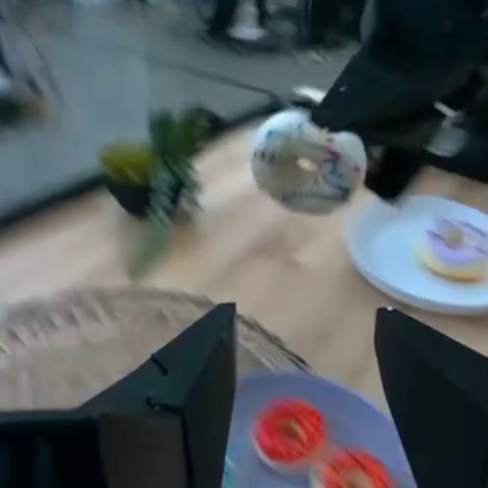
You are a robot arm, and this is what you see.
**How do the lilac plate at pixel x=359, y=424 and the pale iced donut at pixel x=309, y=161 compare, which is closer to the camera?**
The pale iced donut.

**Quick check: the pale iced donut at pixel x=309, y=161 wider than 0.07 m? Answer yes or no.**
No.

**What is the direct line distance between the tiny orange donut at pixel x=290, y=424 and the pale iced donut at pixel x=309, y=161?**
About 0.194 m.

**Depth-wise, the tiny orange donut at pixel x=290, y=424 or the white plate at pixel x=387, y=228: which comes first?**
The tiny orange donut.

